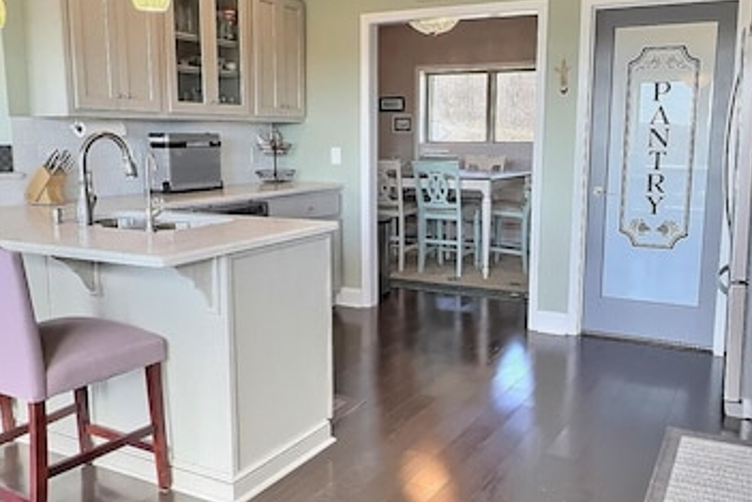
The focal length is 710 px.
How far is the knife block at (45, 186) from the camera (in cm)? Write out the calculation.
Edges: (25, 188), (66, 188)
True size ≈ 20.1 cm
Apparent size = 66 − 25 = 41 px
Distance = focal length × true size / apparent size = 710 × 20.1 / 41 = 348.1 cm
